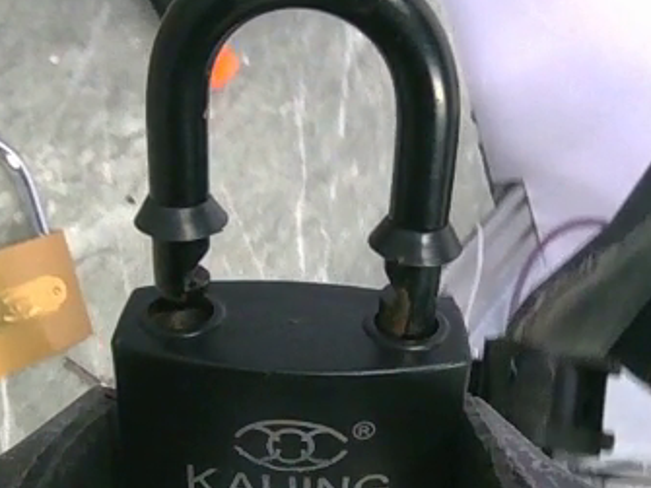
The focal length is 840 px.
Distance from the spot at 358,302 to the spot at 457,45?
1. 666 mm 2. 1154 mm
1
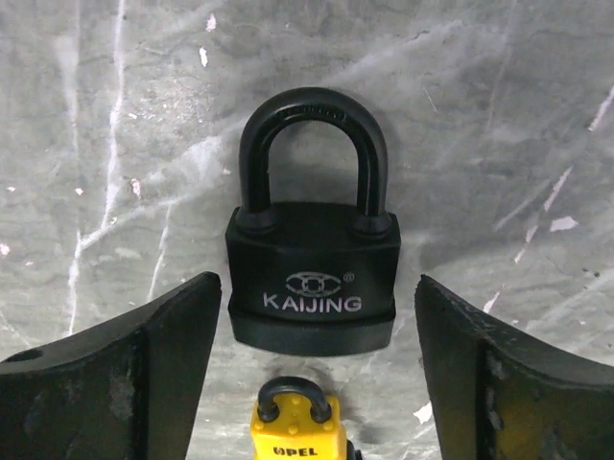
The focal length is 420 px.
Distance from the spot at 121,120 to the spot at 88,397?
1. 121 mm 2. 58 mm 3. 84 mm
3
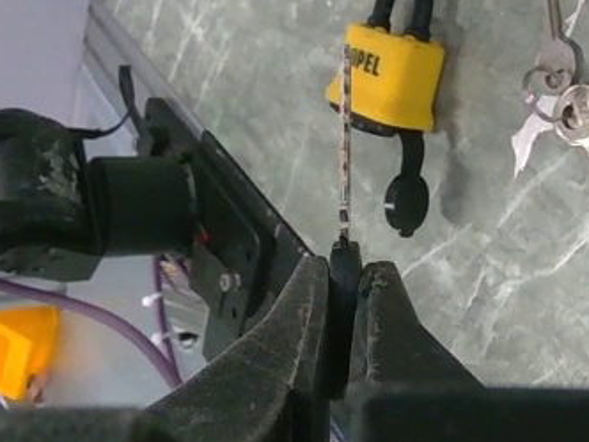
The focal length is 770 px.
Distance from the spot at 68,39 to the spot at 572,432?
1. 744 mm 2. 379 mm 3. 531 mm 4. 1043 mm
1
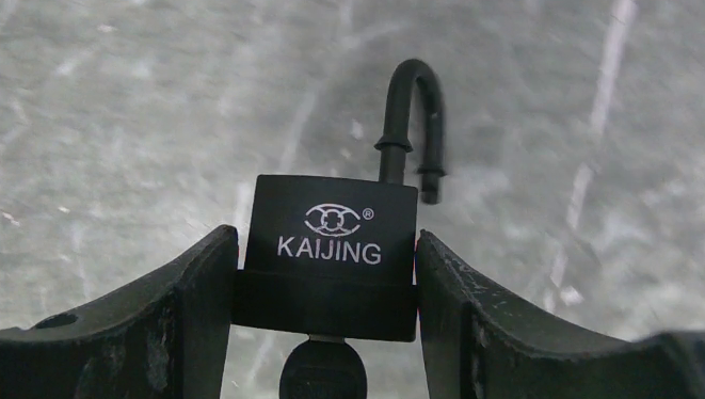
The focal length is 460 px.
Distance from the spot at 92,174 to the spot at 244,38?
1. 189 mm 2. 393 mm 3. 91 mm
3
